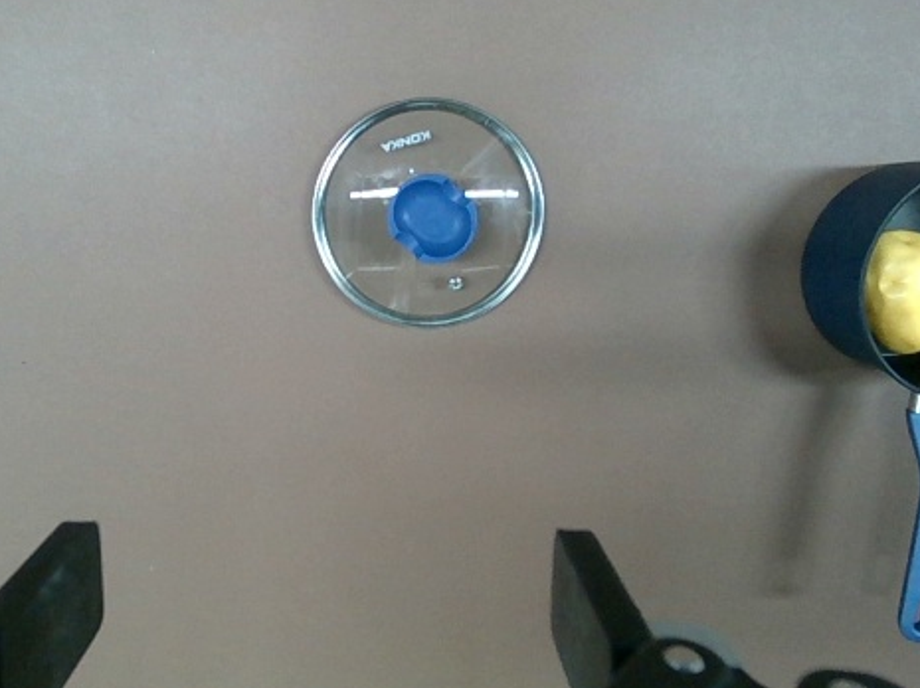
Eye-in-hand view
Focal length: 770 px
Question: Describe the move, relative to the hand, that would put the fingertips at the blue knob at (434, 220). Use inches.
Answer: right by 1.9 inches, up by 2.9 inches, forward by 14.3 inches

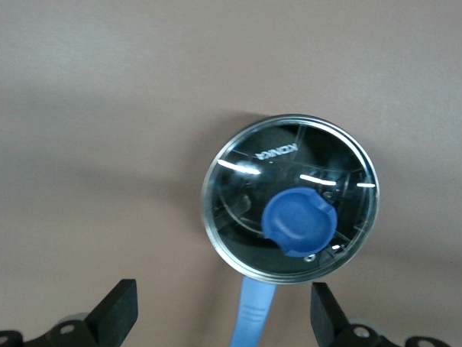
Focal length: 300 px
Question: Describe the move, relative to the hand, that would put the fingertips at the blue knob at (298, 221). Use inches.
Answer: right by 2.2 inches, up by 1.1 inches, forward by 3.2 inches

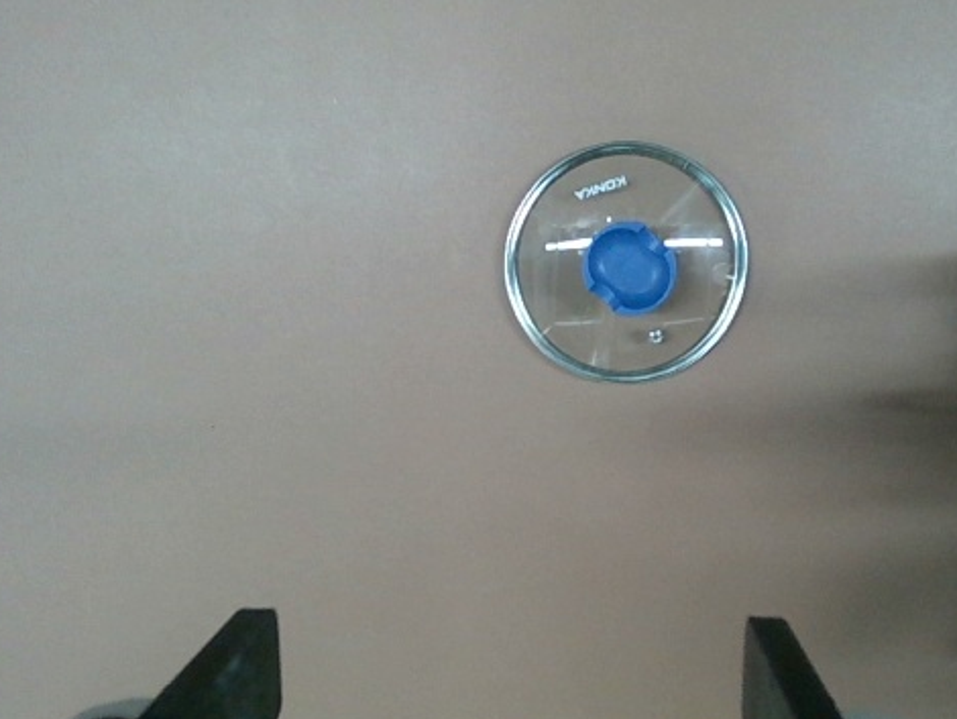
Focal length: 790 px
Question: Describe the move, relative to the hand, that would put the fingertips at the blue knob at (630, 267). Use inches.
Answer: right by 2.1 inches, up by 3.7 inches, forward by 14.1 inches

